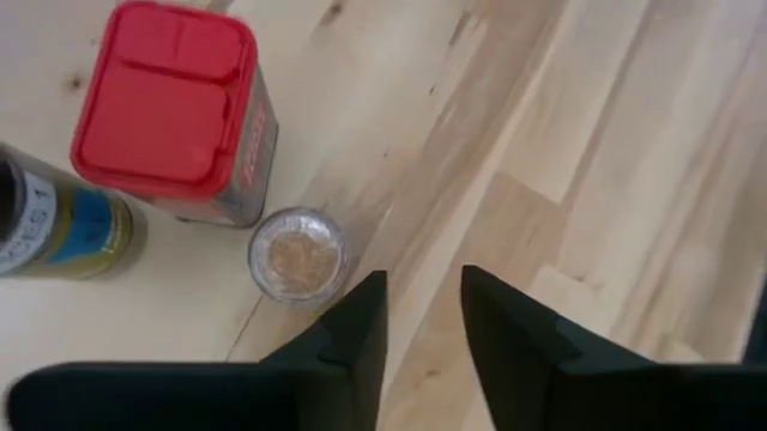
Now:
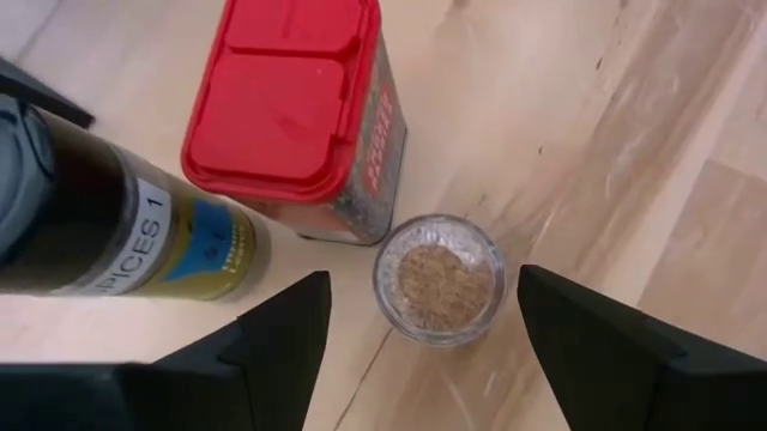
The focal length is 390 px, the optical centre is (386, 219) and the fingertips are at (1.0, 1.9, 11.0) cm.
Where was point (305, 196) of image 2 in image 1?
[192, 194]
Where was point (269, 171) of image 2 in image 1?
[160, 173]
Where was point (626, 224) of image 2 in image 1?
[442, 215]
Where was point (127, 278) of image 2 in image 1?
[13, 261]
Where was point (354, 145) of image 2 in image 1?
[234, 154]
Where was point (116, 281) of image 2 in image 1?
[3, 264]
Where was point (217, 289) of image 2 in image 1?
[94, 268]
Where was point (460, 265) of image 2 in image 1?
[315, 246]
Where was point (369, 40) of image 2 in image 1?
[247, 71]
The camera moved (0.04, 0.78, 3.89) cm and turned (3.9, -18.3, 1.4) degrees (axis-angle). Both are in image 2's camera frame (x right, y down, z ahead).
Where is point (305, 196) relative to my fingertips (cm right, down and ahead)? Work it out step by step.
Match in image 1: (192, 194)
Lens distortion: small
Corrected for the turn = (192, 194) rotated by (-3.9, 18.3, -1.4) degrees = (330, 225)
Shift in y = 225 - 196 = 29 px
Pixels from centre = 225 - 219 = 6 px
Depth = (focal length * move down - pixels from centre * move ahead) / shift = (390 * 0.78 - 6 * 3.89) / 29 = (304.2 - 23.34) / 29 = 280.86 / 29 = 9.7 cm
Right of the camera = (x - centre x) * depth / focal length = (305 - 386) * 9.7 / 390 = -2.0 cm
Down from the camera = (y - centre y) * depth / focal length = (196 - 219) * 9.7 / 390 = -0.6 cm
Offset = (right, down, depth) - fingertips = (-2.0, -0.6, 9.7) - (1.0, 1.9, 11.0) = (-3.0, -2.5, -1.3) cm
Is that point where the fingertips would close? no
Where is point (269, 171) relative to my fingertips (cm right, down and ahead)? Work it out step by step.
Match in image 1: (160, 173)
Lens distortion: small
Corrected for the turn = (160, 173) rotated by (-3.9, 18.3, -1.4) degrees = (305, 207)
Shift in x = 305 - 269 = 36 px
Pixels from centre = 305 - 386 = -81 px
Depth = (focal length * move right - pixels from centre * move ahead) / shift = (390 * 0.04 - (-81) * 3.89) / 36 = (15.6 - (-315.09)) / 36 = 330.69 / 36 = 9.2 cm
Right of the camera = (x - centre x) * depth / focal length = (269 - 386) * 9.2 / 390 = -2.8 cm
Down from the camera = (y - centre y) * depth / focal length = (171 - 219) * 9.2 / 390 = -1.1 cm
Offset = (right, down, depth) - fingertips = (-2.8, -1.1, 9.2) - (1.0, 1.9, 11.0) = (-3.8, -3.0, -1.8) cm
Is that point where the fingertips would close? no
